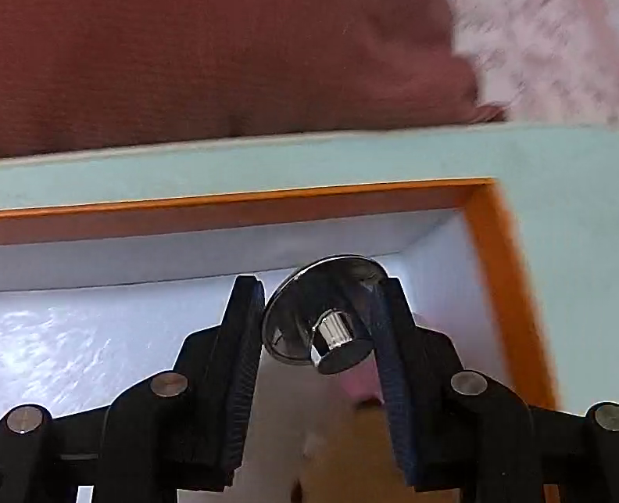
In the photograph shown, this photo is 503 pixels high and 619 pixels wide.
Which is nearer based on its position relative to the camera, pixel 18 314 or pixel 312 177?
pixel 18 314

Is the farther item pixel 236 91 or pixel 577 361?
pixel 577 361

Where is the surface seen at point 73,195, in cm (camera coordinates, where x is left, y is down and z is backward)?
(8.7, -1.8, -16.1)

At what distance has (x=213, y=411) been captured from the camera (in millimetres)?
86

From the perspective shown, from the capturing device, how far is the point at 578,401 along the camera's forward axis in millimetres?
194

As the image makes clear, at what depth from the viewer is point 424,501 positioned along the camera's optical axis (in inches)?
5.37

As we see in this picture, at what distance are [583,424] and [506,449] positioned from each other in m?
0.022

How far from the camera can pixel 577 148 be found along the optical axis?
23.9cm

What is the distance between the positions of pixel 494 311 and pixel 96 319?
12.8 cm

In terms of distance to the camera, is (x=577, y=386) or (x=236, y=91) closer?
(x=236, y=91)

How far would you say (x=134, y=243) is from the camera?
0.125 meters

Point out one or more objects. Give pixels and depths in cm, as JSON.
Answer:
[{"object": "blurred plush toy", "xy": [370, 491], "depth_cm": 13.6}, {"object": "orange box", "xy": [129, 211], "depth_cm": 10.8}, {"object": "chrome knob", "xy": [326, 326], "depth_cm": 12.3}]

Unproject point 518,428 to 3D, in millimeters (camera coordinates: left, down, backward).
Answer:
(-34, 30, -70)

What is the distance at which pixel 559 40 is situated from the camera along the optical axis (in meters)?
0.450

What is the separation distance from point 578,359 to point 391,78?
15.9 centimetres

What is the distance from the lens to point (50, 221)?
104mm

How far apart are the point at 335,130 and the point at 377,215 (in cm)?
6.7

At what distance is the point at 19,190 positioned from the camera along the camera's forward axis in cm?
15.6
